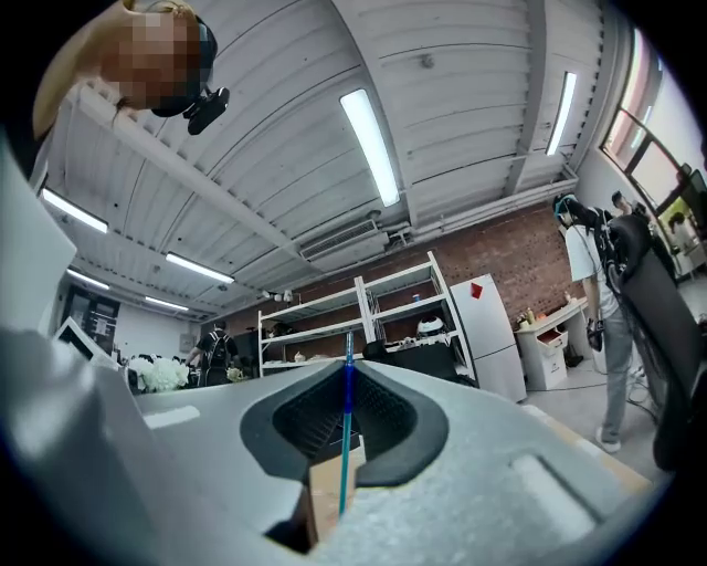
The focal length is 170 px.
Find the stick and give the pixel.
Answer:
[346, 442]

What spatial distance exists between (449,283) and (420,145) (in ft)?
6.19

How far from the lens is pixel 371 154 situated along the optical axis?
1217mm

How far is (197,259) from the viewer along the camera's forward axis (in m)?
2.44

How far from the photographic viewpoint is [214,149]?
3.700 ft

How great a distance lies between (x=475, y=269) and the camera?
2166 mm

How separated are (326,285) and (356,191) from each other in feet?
5.84

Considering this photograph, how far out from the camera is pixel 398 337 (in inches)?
89.92

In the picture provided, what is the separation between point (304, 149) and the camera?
1.41 metres

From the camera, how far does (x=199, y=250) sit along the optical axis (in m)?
2.28

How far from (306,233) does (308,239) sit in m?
0.34

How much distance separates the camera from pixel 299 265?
332.5cm

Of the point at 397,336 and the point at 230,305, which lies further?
the point at 230,305

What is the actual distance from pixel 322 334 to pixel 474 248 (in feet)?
9.08

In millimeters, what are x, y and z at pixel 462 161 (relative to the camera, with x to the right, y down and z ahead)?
(1476, -1521, 1671)

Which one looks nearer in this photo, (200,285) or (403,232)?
(403,232)

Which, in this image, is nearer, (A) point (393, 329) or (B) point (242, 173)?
(B) point (242, 173)

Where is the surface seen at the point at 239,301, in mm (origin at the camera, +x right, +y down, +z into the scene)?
(-3084, 640, 4175)
